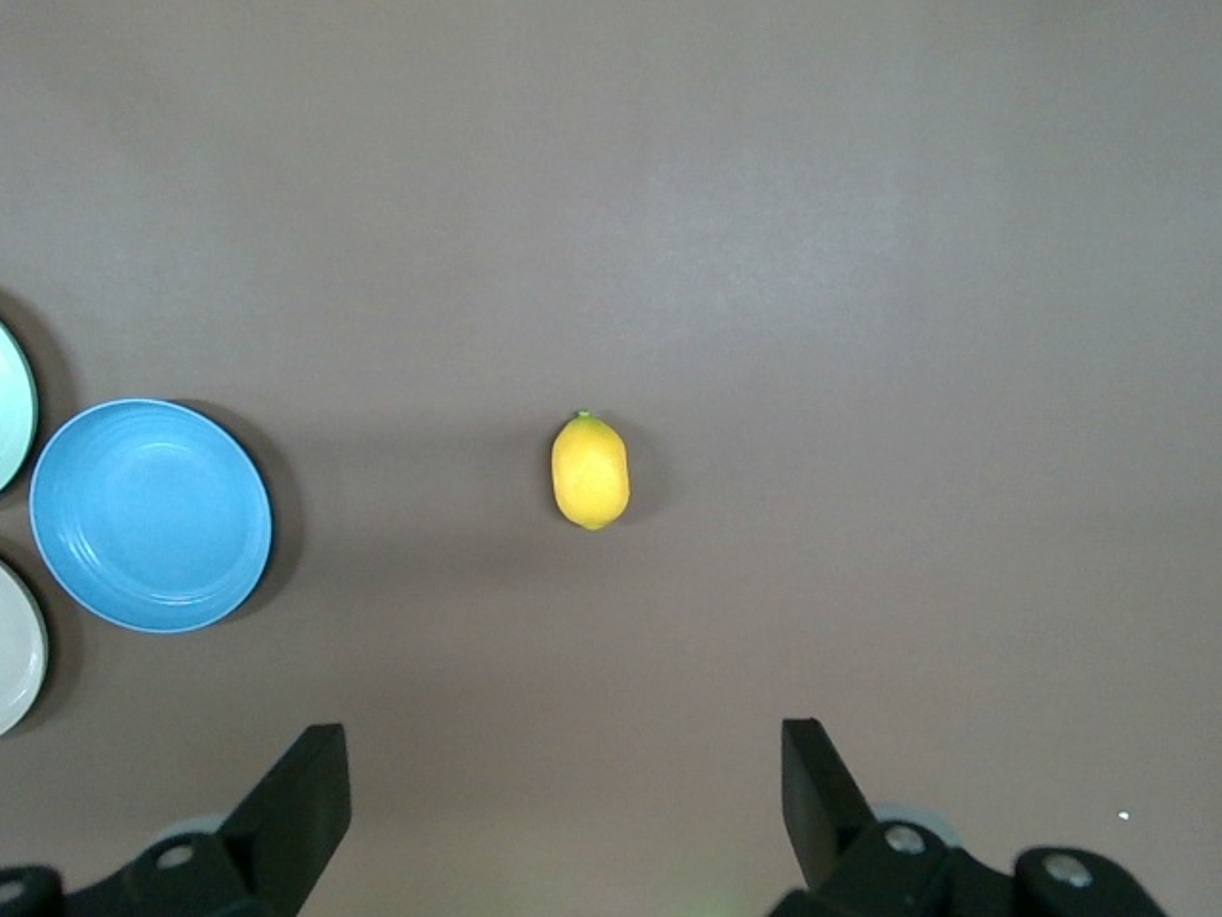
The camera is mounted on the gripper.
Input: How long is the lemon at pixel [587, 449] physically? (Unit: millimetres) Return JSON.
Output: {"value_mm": 93}
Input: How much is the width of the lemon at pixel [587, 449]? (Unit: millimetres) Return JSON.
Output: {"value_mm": 57}
